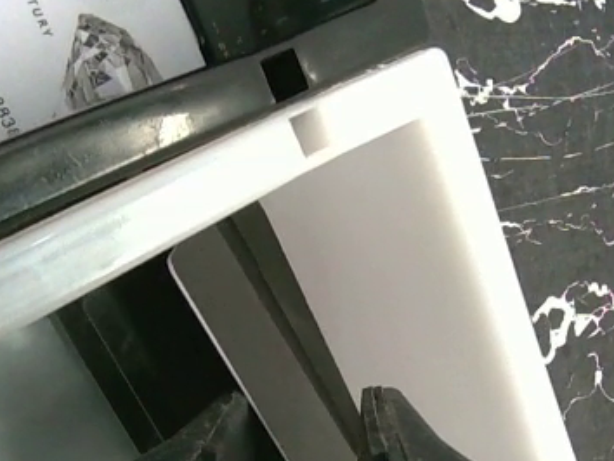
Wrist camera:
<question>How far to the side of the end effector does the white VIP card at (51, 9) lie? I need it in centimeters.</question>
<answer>5.4 to the left</answer>
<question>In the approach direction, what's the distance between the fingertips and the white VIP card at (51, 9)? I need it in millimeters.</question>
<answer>63</answer>
